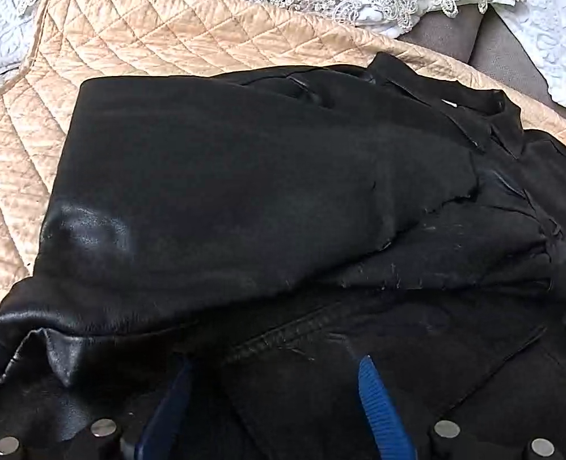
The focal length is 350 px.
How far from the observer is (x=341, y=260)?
0.14 m

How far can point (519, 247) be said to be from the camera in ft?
0.53

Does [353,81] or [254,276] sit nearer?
[254,276]

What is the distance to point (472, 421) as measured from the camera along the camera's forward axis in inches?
3.94

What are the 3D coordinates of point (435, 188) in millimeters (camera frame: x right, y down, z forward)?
(83, -24, 177)

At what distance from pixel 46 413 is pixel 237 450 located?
6.3 centimetres

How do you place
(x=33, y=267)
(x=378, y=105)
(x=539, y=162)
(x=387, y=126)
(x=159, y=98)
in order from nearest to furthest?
(x=33, y=267) → (x=159, y=98) → (x=387, y=126) → (x=378, y=105) → (x=539, y=162)

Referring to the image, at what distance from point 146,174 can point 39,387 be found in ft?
0.33

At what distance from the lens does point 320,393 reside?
0.336ft

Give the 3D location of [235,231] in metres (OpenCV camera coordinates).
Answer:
(-0.018, 0.000, 0.136)

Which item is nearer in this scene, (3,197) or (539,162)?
(3,197)

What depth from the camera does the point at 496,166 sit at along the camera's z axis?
24.8 cm

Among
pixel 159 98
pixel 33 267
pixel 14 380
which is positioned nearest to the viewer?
pixel 14 380

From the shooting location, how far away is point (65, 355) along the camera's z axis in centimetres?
8.4

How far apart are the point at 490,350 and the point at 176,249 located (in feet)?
0.43

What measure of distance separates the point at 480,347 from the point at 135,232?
144 millimetres

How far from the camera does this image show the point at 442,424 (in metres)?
0.07

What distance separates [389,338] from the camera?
0.12m

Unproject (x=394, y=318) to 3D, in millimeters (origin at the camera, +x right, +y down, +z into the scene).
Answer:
(44, 34, 128)

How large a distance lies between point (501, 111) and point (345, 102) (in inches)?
8.45

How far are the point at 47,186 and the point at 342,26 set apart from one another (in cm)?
30.5

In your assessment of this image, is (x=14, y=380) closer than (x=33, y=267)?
Yes

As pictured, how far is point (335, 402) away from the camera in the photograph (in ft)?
0.33
